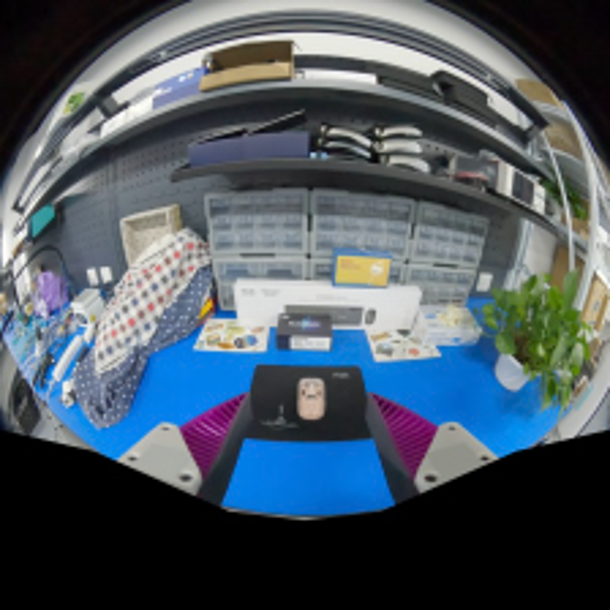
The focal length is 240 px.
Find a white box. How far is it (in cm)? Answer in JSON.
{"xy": [257, 300], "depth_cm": 66.5}
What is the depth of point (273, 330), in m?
0.700
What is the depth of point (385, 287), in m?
0.630
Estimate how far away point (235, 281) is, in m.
0.709
